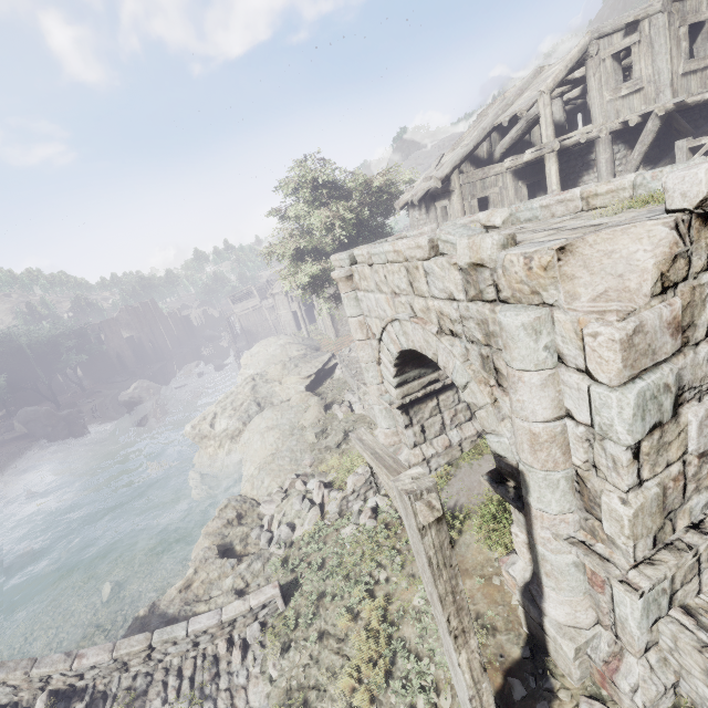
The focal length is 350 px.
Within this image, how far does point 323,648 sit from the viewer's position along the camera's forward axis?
23.8 ft

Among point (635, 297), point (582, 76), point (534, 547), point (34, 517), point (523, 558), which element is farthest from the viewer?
point (34, 517)

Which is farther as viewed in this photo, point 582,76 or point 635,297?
point 582,76

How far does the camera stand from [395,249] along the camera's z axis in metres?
5.94

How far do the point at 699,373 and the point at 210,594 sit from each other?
1164 centimetres

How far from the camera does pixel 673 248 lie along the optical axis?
302cm

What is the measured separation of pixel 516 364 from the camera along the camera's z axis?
3834mm

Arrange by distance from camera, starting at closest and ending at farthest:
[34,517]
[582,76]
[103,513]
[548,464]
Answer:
1. [548,464]
2. [582,76]
3. [103,513]
4. [34,517]

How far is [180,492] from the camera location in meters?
20.0

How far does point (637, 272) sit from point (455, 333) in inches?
97.4

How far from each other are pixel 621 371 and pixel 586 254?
3.53 feet

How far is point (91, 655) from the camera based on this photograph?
7.42 m

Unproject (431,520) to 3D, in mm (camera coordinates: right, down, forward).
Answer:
(640, 1366, 2904)

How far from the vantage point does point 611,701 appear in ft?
14.8

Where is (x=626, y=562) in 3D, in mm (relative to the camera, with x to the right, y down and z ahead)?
(2932, 2242, 3807)

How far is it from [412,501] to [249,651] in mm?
7964

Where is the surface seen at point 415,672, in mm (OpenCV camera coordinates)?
(1033, 5352, 5957)

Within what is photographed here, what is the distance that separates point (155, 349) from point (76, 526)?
64805 millimetres

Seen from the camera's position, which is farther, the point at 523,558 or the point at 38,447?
the point at 38,447

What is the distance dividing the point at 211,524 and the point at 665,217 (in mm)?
13662

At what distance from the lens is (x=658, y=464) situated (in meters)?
3.57

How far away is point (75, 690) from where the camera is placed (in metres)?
7.34

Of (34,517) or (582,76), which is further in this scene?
(34,517)
